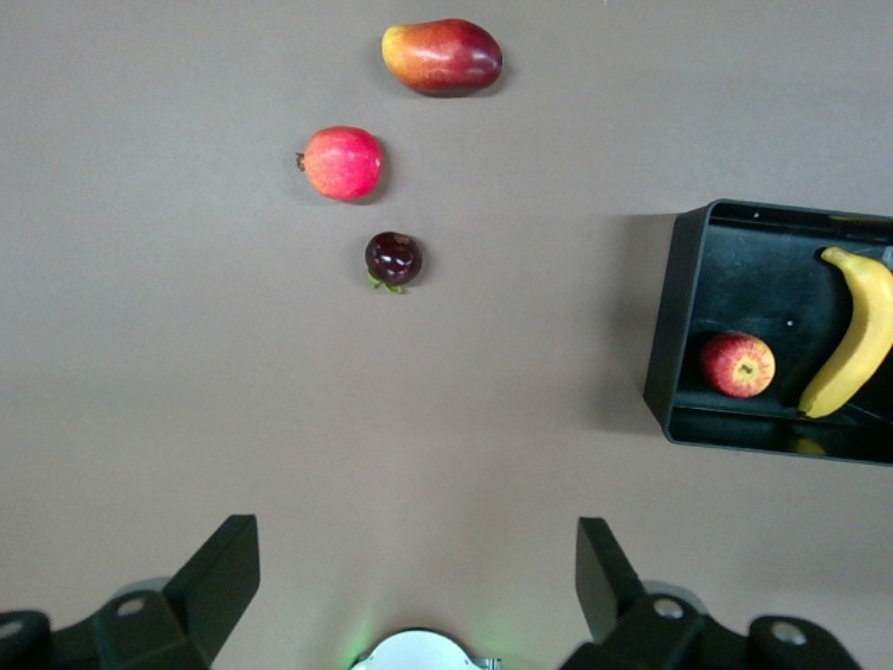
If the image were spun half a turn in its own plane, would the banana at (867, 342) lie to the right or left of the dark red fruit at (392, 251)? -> left
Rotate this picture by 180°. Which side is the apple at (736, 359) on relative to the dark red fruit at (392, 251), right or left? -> left
